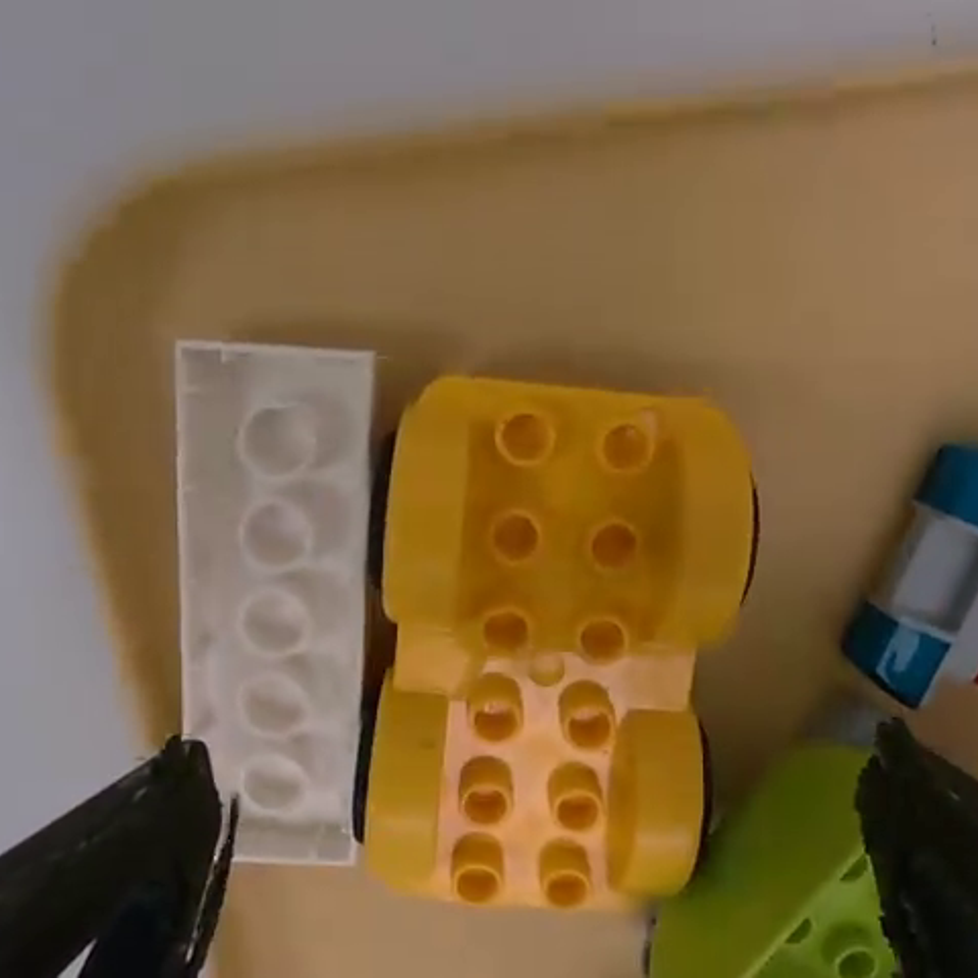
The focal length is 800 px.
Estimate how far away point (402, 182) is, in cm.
13.7
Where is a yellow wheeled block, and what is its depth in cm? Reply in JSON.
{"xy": [571, 500], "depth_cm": 12.8}
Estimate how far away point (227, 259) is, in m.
0.139
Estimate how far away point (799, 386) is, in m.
0.149
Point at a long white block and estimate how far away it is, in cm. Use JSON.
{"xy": [278, 591], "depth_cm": 13.8}
